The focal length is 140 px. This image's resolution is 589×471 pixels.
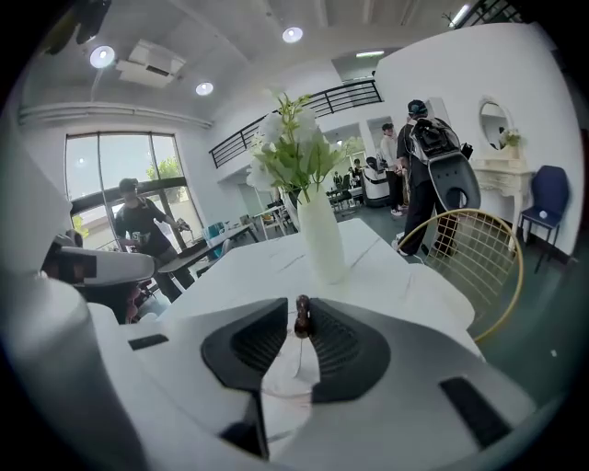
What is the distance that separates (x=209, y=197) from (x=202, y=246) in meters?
4.035

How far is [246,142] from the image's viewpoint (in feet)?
13.425

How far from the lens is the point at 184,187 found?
3.781 m

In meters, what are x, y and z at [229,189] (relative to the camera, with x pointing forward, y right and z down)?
(5.392, -2.880, -1.859)

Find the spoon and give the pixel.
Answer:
[301,315]

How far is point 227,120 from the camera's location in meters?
3.965

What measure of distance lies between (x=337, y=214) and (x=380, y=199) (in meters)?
1.205

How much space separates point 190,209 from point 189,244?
1225 millimetres

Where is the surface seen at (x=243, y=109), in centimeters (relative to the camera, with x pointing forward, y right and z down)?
(371.8, -189.2, -428.9)

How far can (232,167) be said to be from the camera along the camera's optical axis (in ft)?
14.637

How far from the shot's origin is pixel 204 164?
428.5 cm

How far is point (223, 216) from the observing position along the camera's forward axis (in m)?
4.950

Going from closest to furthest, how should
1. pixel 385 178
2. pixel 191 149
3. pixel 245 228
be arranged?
pixel 245 228 → pixel 385 178 → pixel 191 149

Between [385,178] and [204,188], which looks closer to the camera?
[385,178]

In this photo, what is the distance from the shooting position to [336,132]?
3480mm

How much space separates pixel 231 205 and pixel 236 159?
6.262 ft

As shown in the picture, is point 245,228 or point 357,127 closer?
point 245,228

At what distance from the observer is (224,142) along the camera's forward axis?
4.217 metres
